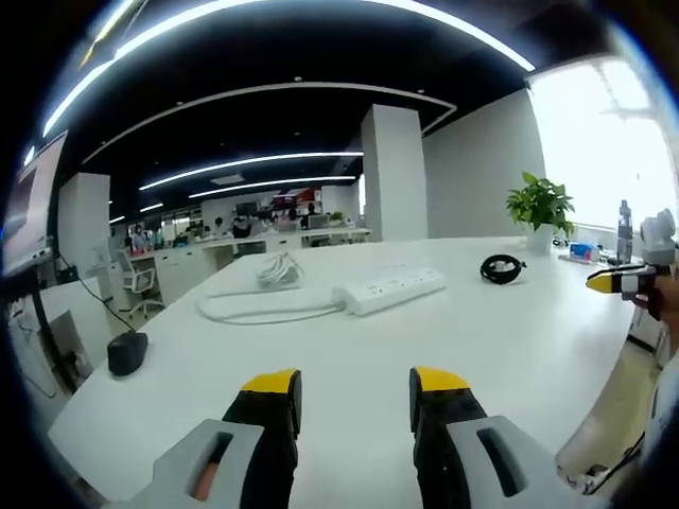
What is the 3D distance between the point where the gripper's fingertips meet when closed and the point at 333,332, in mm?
118

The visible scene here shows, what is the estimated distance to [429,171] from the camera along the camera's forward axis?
3.722 metres

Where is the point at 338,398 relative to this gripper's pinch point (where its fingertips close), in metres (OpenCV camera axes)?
(-0.006, 0.042, 0.016)

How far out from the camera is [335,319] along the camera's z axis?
27.0 centimetres

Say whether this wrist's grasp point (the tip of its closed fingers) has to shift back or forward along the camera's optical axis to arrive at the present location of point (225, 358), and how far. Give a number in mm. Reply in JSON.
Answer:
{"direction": "forward", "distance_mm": 60}

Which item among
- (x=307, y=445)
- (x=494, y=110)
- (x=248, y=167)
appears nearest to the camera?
(x=307, y=445)

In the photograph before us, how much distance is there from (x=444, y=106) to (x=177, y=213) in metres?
6.288

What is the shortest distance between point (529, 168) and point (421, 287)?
263.2cm

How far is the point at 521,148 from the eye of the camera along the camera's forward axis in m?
1.763

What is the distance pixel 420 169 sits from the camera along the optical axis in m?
2.948

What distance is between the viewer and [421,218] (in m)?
3.121

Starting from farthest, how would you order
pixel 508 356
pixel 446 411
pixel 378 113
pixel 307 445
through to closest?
pixel 378 113
pixel 508 356
pixel 307 445
pixel 446 411

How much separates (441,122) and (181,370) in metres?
4.129

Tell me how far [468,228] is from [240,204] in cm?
516.0

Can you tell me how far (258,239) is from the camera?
2.617 m

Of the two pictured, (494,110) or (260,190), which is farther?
(260,190)

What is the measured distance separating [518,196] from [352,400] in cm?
114.6

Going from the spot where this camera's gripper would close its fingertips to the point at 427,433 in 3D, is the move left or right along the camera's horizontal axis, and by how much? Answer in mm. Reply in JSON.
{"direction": "right", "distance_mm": 28}

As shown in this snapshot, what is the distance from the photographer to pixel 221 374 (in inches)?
6.25

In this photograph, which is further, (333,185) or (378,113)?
(333,185)

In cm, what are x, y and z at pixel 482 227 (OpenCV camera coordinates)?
(183.4, -56.3, 271.7)

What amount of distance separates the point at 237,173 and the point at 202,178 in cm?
101.7

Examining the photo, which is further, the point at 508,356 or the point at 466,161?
the point at 466,161

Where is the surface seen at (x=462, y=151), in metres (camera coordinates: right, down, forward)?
(1.685, -1.767, 2.767)

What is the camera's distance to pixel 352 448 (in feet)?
0.316

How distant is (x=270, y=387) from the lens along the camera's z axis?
82mm

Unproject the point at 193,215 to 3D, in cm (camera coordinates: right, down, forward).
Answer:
(-419.3, -139.2, 482.4)
